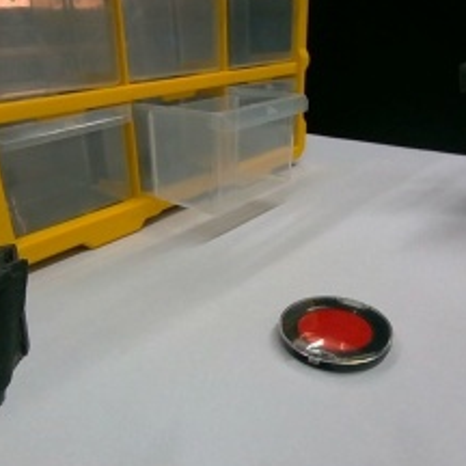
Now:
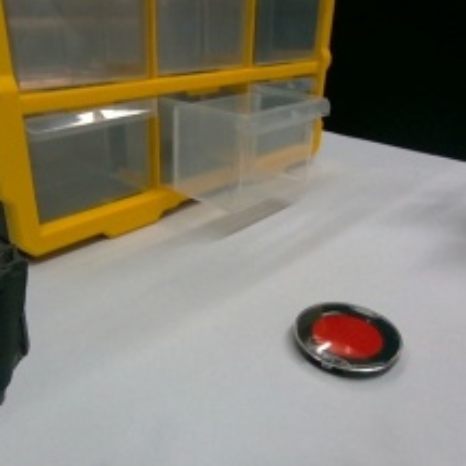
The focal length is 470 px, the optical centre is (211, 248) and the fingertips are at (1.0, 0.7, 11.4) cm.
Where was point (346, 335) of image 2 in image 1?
[334, 328]
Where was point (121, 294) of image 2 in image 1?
[102, 302]
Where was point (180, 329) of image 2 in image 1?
[162, 333]
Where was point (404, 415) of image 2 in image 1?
[397, 407]
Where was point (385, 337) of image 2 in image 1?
[374, 328]
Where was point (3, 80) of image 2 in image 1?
out of view
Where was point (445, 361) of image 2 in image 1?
[438, 348]
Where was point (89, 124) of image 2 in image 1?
[61, 132]
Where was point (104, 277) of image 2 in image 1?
[85, 287]
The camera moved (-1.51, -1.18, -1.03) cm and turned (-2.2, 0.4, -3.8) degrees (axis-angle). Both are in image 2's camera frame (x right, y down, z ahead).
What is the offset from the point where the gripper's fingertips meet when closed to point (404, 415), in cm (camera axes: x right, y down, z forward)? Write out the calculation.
Same point in image 1: (397, 407)
Lens distortion: small
Corrected for the turn = (397, 407) rotated by (2.2, -0.4, 3.8) degrees = (381, 398)
Disparity in x = 381 - 404 = -23 px
Pixels from centre = 381 - 211 = 170 px
Depth = (focal length · move right - pixels from centre · move ahead) / disparity = (470 · (-1.51) - 170 · (-1.03)) / (-23) = (-709.7 - (-175.1)) / (-23) = -534.6 / (-23) = 23.2 cm
Right of the camera = (x - centre x) · depth / focal length = (404 - 211) · 23.2 / 470 = 9.5 cm
Down from the camera = (y - centre y) · depth / focal length = (415 - 248) · 23.2 / 470 = 8.2 cm
From the fingertips = (right, down, depth) - fingertips = (9.5, 8.2, 23.2) - (1.0, 0.7, 11.4) = (8.5, 7.5, 11.8) cm
If I closed now, would that point be between the fingertips? no
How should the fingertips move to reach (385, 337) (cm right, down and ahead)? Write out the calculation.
Same point in image 1: (374, 328)
Lens distortion: small
Corrected for the turn = (374, 328) rotated by (2.2, -0.4, 3.8) degrees = (364, 320)
Disparity in x = 364 - 385 = -21 px
Pixels from centre = 364 - 211 = 153 px
Depth = (focal length · move right - pixels from centre · move ahead) / disparity = (470 · (-1.51) - 153 · (-1.03)) / (-21) = (-709.7 - (-157.59)) / (-21) = -552.11 / (-21) = 26.3 cm
Right of the camera = (x - centre x) · depth / focal length = (385 - 211) · 26.3 / 470 = 9.7 cm
Down from the camera = (y - centre y) · depth / focal length = (337 - 248) · 26.3 / 470 = 5.0 cm
From the fingertips = (right, down, depth) - fingertips = (9.7, 5.0, 26.3) - (1.0, 0.7, 11.4) = (8.7, 4.3, 14.9) cm
If I closed now, would that point be between the fingertips? no
